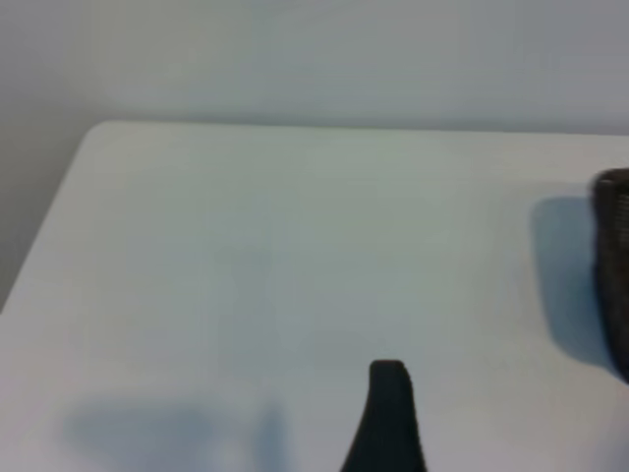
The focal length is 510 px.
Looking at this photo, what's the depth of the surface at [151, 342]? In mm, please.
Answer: 428mm
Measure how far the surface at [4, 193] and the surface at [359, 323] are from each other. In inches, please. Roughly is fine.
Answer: 22in
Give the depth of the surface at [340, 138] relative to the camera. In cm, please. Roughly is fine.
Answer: 58cm
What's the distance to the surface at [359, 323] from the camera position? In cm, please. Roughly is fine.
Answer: 44cm
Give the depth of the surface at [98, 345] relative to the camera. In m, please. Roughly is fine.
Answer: 0.42m
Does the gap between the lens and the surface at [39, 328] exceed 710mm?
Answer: No
